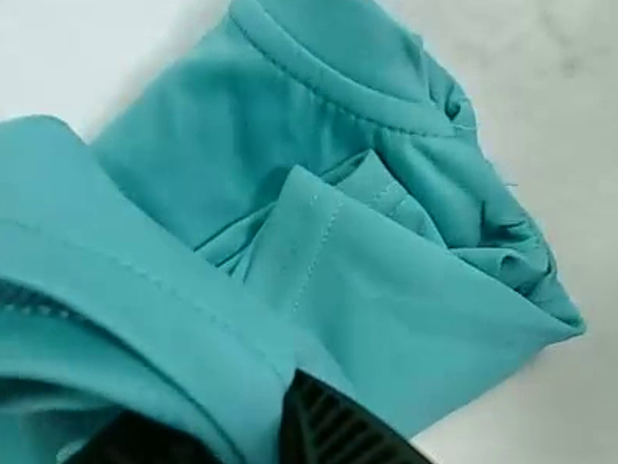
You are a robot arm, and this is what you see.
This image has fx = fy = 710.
Pixel (x=197, y=24) appears at a camera distance of nineteen centimetres.
Pixel (x=386, y=439) lies at a distance from pixel (x=464, y=33) of about twelve centimetres.
From the camera's viewpoint, the closer of pixel (x=355, y=44) and pixel (x=386, y=439) is pixel (x=386, y=439).
The depth at pixel (x=542, y=8) is nineteen centimetres.
The range from the camera to pixel (x=464, y=33) is nineteen centimetres.
The 3D distance between pixel (x=197, y=24) and pixel (x=340, y=167) comes to five centimetres.
Pixel (x=340, y=167) sits eighteen centimetres from the camera.
Taking depth into account, pixel (x=355, y=44) and pixel (x=592, y=61) are seven centimetres apart.
